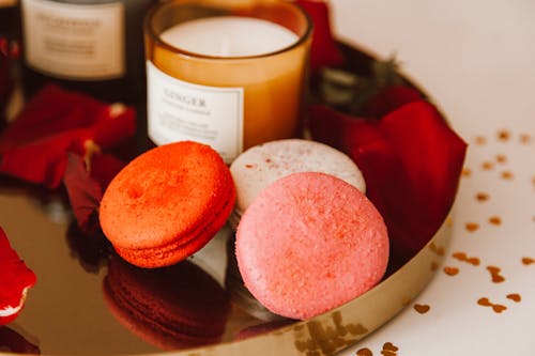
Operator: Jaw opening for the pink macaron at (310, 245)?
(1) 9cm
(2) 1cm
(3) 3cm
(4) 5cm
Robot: 4
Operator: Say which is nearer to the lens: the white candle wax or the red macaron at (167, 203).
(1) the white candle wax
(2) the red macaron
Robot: 2
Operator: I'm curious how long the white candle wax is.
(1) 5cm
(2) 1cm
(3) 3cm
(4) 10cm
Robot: 1
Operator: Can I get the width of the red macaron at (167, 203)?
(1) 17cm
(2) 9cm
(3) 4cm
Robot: 3
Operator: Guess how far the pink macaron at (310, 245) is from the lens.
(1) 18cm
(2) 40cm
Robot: 2
